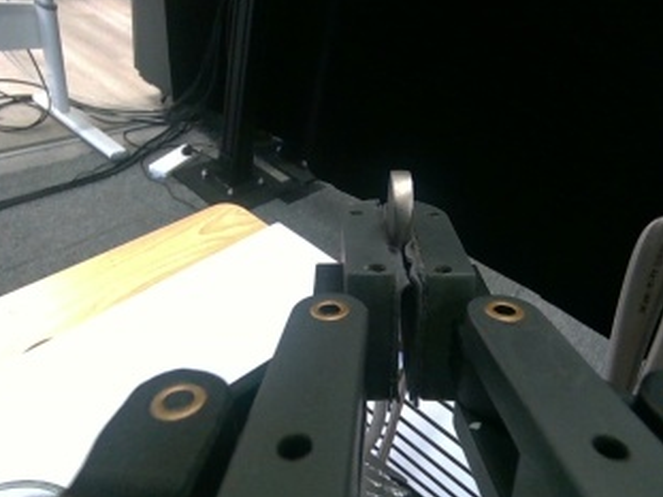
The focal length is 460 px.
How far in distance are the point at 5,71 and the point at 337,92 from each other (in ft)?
4.933

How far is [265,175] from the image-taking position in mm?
1776

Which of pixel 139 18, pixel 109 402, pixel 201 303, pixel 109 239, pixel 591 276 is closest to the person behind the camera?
pixel 109 402

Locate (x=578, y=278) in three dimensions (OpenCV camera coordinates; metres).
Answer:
(0.628, 0.076, 1.131)

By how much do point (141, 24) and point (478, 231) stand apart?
1453 mm

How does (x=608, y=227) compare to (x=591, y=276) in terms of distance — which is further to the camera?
(x=591, y=276)

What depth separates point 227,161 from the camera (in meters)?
1.631

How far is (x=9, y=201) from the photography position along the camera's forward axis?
55.08 inches

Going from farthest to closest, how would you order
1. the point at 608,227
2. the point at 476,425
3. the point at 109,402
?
1. the point at 608,227
2. the point at 109,402
3. the point at 476,425

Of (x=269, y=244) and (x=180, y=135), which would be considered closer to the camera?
(x=269, y=244)

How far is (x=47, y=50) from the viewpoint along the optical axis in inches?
64.37

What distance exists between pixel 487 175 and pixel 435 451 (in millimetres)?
967

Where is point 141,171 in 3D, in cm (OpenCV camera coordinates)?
(-65.9, -26.8, 165.1)

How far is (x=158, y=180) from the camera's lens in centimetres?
162.8

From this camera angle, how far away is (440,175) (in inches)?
49.80

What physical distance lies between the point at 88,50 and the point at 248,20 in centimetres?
146.9

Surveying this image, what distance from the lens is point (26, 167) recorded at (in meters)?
1.540

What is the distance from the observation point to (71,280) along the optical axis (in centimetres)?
41.4

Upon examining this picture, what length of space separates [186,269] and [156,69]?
160.6 cm

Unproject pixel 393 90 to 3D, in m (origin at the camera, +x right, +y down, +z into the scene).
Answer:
(0.170, -0.429, 1.246)

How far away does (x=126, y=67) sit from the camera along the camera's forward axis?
228.2cm

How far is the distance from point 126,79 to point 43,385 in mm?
2181

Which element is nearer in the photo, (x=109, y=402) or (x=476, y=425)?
(x=476, y=425)
